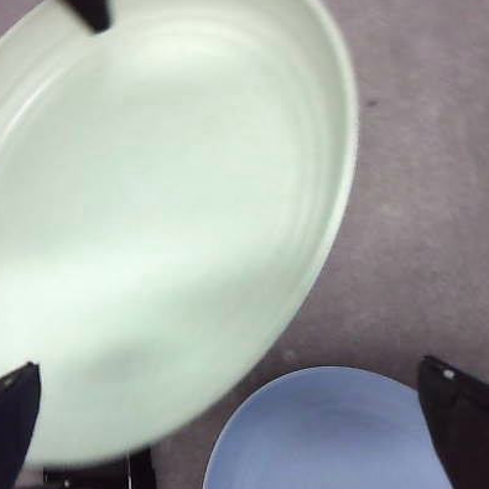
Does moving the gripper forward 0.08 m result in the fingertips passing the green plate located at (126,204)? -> No
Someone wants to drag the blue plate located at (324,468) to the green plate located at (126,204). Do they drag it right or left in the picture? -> Left
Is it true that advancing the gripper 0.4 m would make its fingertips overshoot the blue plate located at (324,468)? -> Yes
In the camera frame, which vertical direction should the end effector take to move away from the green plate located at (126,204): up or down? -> Down
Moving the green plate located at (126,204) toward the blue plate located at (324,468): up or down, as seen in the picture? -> Down
